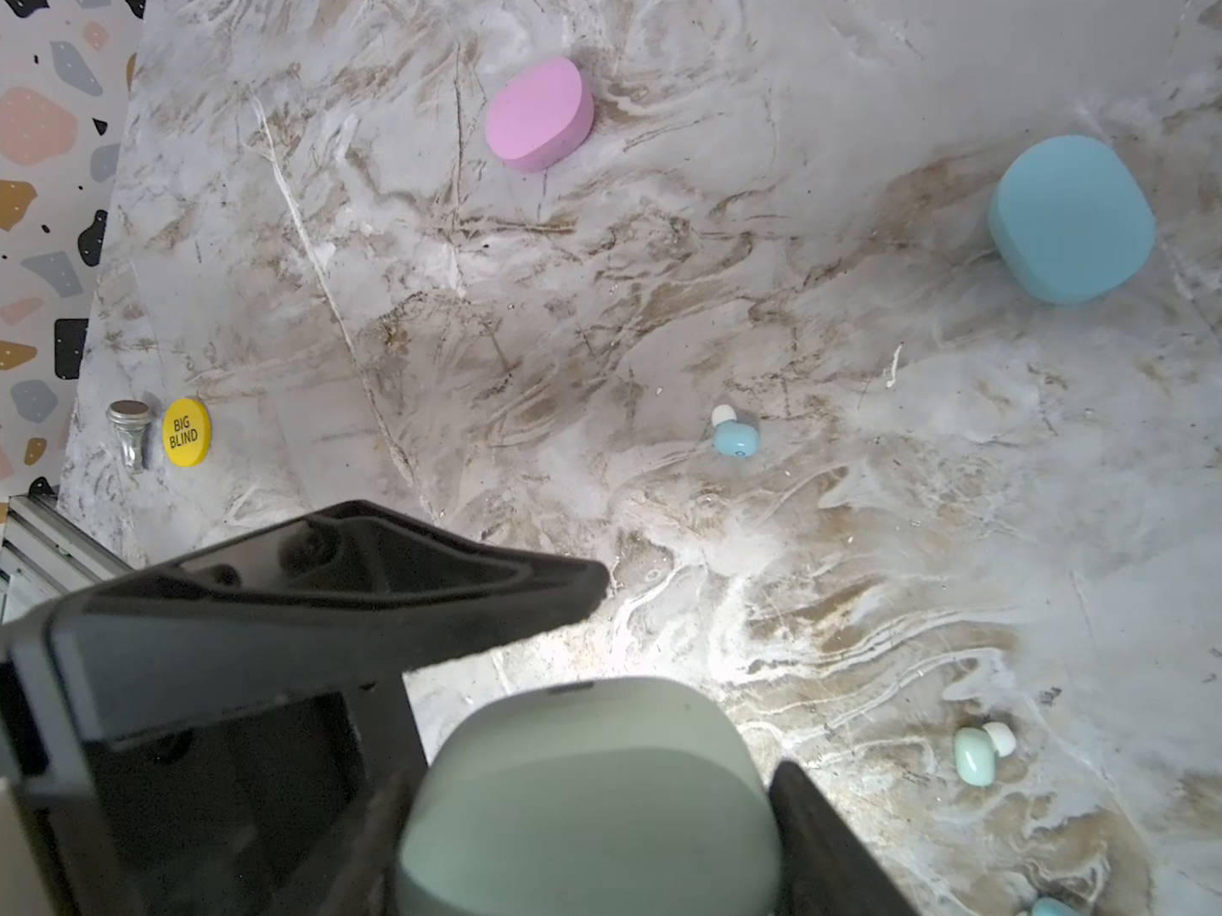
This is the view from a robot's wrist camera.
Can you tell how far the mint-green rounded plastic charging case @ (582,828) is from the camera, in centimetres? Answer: 8.1 centimetres
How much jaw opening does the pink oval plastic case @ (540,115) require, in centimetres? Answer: 6.0 centimetres
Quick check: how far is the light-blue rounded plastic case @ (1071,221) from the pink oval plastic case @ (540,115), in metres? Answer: 0.242 metres
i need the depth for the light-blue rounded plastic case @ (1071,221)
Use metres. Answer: 0.216 metres
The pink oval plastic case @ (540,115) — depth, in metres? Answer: 0.301 metres
